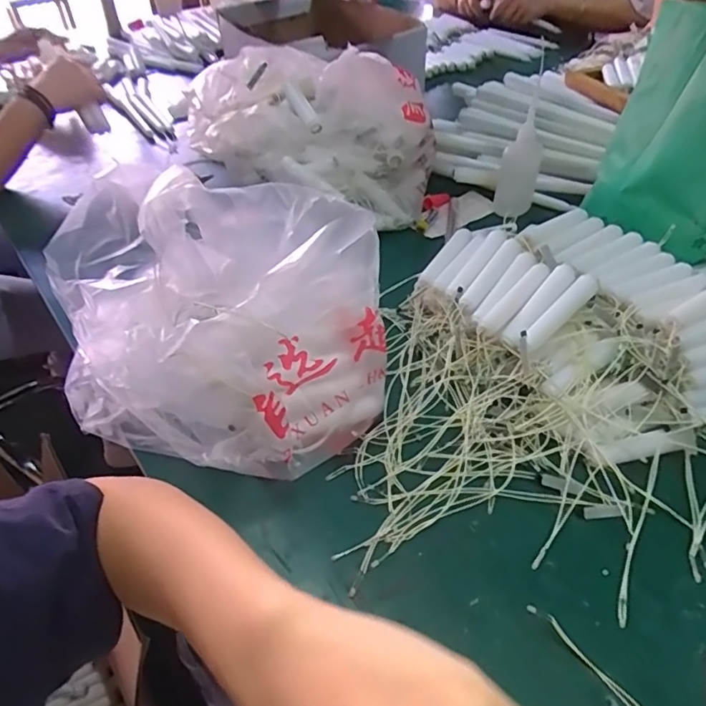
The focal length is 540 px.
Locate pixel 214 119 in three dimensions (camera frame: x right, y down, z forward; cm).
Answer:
(-18.0, -30.3, 70.7)

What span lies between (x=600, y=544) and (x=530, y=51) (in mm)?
1183

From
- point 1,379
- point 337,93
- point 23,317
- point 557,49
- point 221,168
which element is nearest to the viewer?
point 337,93

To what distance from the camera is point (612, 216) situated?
2.057 ft

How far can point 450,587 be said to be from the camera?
0.37 metres

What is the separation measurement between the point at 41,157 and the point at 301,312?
2.369 ft

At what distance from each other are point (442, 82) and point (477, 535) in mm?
1003

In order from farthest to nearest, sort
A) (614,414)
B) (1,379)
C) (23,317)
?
1. (1,379)
2. (23,317)
3. (614,414)

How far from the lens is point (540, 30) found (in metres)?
1.30

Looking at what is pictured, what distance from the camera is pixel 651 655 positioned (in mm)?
337

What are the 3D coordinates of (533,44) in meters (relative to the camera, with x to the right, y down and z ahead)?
(0.408, -0.698, 1.232)

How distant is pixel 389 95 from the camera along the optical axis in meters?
0.66

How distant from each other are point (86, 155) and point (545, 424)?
0.87 m

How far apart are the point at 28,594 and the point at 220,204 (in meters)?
0.33

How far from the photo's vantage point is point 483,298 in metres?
0.51

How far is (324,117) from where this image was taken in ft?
2.21

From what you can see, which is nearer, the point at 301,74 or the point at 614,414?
the point at 614,414

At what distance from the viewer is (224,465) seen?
1.333 feet

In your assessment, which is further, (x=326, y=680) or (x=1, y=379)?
(x=1, y=379)

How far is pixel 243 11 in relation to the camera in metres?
1.03

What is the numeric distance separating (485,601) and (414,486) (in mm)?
95

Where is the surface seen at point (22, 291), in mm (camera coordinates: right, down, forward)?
(-635, -119, 1045)

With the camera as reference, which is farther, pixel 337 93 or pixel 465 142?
pixel 465 142
